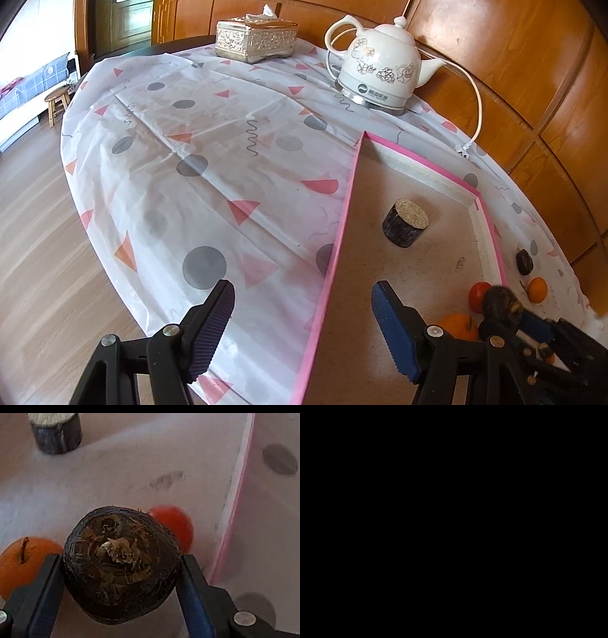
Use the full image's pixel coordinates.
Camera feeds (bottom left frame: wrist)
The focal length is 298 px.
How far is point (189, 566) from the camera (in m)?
0.10
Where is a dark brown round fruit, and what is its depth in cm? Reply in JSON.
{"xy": [121, 563], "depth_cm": 10.0}
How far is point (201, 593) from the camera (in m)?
0.09
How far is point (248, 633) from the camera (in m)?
0.07
